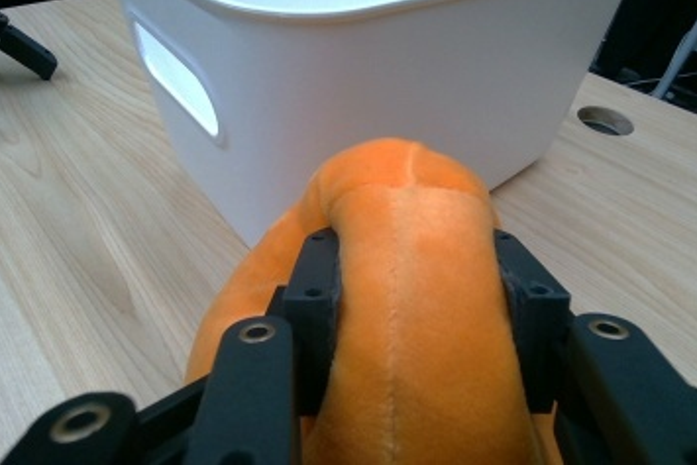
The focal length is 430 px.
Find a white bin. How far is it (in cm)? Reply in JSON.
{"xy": [295, 75], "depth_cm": 13.0}
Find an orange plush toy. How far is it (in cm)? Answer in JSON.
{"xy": [423, 405], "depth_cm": 6.8}
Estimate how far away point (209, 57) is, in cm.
14.5
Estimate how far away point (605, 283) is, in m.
0.252
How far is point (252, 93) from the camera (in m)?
0.140
